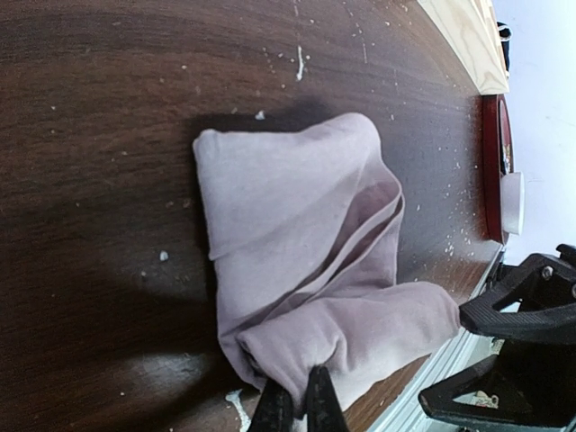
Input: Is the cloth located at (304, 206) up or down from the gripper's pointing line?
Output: up
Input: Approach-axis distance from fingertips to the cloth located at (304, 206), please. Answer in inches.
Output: approximately 1.5 in
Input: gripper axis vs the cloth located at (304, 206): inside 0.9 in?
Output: no
